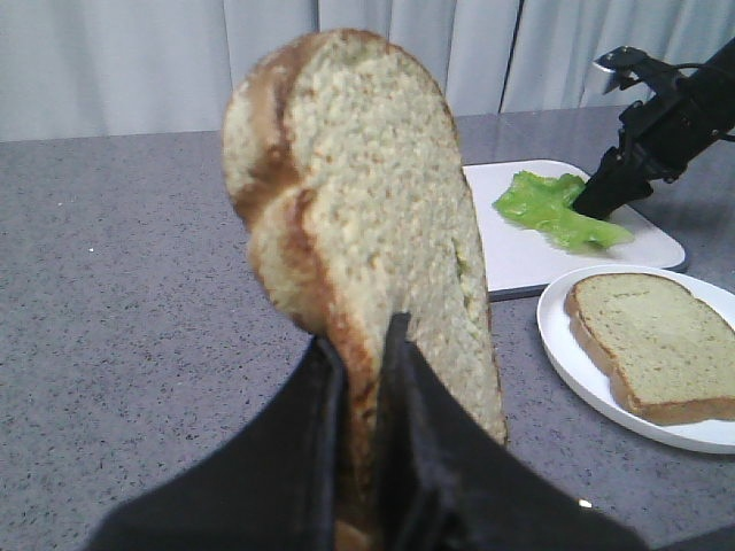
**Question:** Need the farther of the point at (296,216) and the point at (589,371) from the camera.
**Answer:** The point at (589,371).

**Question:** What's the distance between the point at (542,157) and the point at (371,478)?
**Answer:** Approximately 668 mm.

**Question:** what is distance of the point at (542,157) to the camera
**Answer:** Approximately 717 mm.

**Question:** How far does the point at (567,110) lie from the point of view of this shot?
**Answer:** Approximately 875 mm.

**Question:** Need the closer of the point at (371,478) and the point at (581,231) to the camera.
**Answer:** The point at (371,478).

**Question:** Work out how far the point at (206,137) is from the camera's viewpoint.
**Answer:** Approximately 733 mm.

